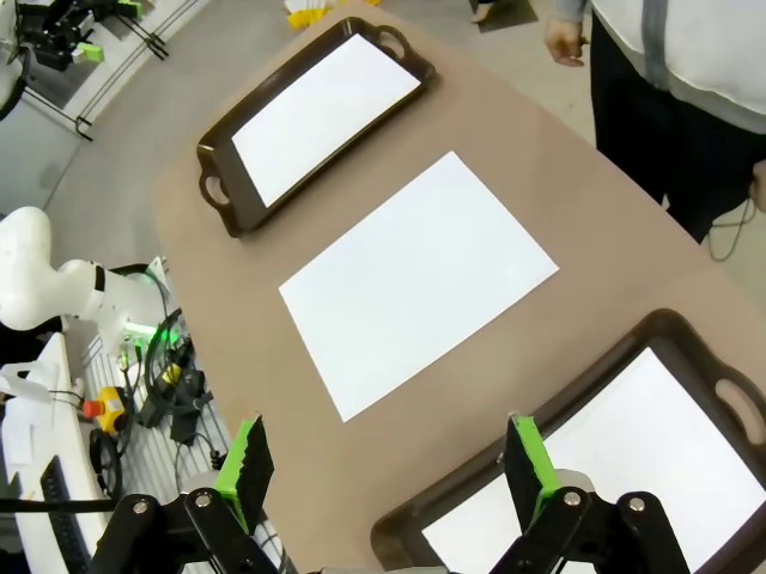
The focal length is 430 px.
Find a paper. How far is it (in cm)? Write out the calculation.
Position in the image: (439, 260)
Edges: (312, 358), (505, 209)
Apparent size = sqrt((505 - 312)^2 + (358 - 209)^2) = 244 px
True size ≈ 29.4 cm
Distance from the camera = focal length * true size / apparent size = 430 * 29.4 / 244 = 51.8 cm
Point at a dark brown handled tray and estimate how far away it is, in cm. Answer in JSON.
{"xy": [243, 212], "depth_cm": 64.6}
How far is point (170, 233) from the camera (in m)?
0.720
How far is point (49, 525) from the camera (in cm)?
76.1
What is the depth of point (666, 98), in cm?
45.5
